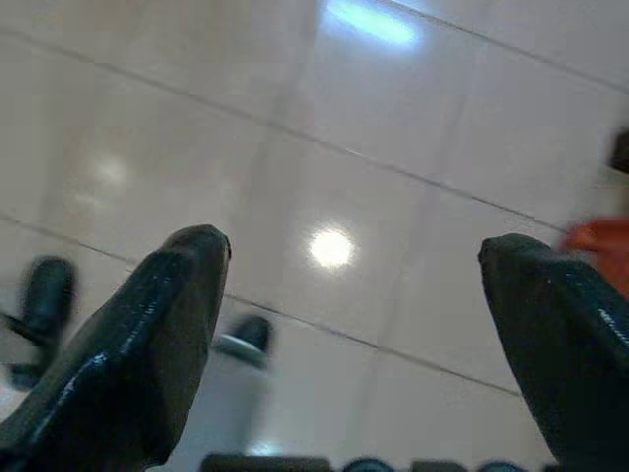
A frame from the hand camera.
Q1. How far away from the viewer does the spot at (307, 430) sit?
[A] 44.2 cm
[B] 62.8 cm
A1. B

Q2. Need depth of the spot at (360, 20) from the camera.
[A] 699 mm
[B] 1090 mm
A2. A

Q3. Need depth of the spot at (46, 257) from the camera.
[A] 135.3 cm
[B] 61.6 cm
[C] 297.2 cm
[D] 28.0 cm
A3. B

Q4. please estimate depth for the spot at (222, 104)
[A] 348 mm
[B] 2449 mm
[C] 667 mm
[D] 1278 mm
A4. C

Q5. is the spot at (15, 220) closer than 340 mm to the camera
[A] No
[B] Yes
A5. A

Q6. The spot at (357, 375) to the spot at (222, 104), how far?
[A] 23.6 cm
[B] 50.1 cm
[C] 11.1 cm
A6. B

